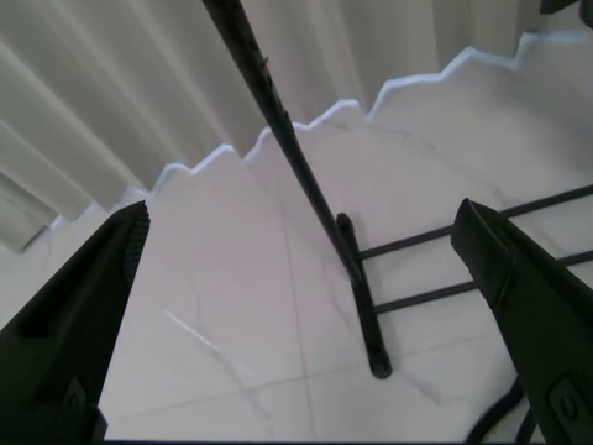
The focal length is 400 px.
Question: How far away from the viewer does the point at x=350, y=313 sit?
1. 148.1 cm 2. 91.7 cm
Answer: 2. 91.7 cm

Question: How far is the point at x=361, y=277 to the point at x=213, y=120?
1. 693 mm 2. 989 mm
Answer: 1. 693 mm

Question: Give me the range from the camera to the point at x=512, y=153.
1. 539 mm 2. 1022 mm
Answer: 2. 1022 mm

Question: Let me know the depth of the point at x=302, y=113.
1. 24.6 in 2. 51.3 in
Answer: 2. 51.3 in

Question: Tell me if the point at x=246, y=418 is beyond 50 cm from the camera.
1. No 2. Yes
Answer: 2. Yes

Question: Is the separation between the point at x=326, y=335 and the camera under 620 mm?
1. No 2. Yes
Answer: 1. No

